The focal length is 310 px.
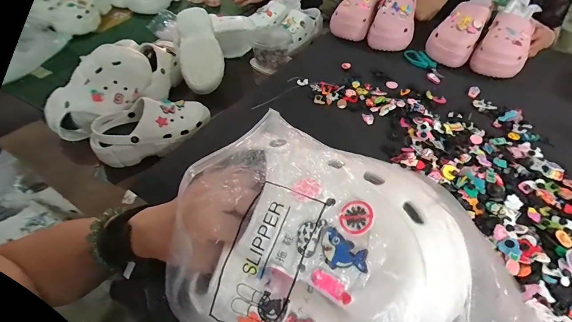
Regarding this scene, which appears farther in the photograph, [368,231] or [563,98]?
[563,98]

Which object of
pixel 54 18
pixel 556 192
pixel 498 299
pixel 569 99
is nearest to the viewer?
pixel 498 299

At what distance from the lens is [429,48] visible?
78.9 centimetres

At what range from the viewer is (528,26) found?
73.6 cm

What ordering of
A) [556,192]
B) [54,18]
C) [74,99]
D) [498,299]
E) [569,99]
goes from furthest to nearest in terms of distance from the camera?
1. [54,18]
2. [569,99]
3. [74,99]
4. [556,192]
5. [498,299]

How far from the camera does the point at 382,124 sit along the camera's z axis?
25.12 inches

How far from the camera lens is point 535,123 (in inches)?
25.77

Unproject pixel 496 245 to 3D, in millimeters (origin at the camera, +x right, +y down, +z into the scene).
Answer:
(306, 123, 448)

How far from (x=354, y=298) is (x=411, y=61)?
2.418ft

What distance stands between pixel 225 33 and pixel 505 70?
28.35 inches

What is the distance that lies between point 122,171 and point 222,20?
54.5 centimetres

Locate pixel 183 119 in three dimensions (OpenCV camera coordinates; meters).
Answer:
(-0.223, -0.091, 0.671)

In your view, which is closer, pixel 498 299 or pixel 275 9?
pixel 498 299

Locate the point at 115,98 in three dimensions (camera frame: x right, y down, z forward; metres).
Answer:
(-0.362, -0.133, 0.655)

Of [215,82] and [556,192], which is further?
[215,82]

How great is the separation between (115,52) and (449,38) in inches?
30.44

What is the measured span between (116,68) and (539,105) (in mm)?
934

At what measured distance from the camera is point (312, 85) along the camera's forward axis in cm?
72.3

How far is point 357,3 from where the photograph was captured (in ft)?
2.699

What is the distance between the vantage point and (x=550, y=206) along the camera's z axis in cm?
50.5

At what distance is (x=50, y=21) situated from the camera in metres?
0.962

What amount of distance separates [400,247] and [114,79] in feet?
2.191

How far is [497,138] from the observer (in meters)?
0.606
